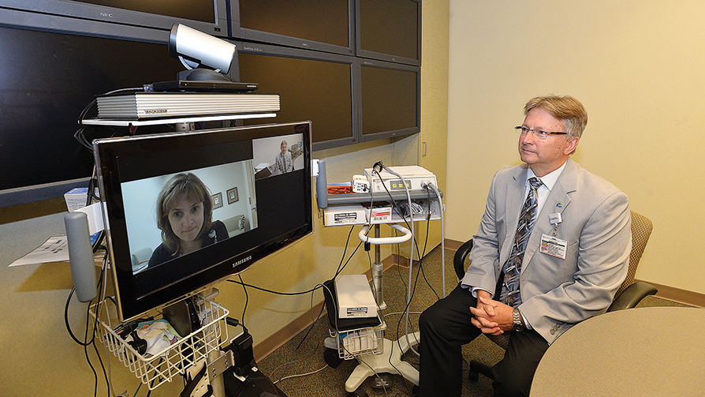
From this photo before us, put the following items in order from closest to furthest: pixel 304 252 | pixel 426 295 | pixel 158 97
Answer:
1. pixel 158 97
2. pixel 304 252
3. pixel 426 295

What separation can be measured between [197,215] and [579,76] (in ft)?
9.69

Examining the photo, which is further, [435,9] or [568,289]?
[435,9]

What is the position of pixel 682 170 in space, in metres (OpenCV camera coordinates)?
(2.24, -0.19, 2.66)

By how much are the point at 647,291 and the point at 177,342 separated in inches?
63.6

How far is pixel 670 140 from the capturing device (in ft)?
8.75

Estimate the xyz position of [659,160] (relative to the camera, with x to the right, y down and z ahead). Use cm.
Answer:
(213, -26, 272)

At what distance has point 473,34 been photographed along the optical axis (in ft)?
10.8

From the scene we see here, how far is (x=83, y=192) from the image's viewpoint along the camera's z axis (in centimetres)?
106

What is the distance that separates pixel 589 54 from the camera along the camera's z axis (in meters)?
2.86

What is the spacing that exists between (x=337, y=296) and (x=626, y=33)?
267 cm

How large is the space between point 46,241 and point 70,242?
392mm

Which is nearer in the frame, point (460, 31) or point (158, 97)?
point (158, 97)

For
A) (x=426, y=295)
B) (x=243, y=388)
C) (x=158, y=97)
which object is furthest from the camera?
(x=426, y=295)

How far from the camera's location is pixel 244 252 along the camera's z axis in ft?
4.25

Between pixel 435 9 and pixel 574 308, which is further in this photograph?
pixel 435 9

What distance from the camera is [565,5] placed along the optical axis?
9.49 feet

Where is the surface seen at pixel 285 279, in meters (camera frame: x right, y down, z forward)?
(-0.39, 0.47, 2.28)

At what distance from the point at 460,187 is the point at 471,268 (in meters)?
1.88

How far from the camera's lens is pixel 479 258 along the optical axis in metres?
1.87

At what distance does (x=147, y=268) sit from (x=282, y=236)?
525 mm

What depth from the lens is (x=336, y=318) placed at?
1816mm

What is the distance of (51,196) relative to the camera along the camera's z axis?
3.57ft
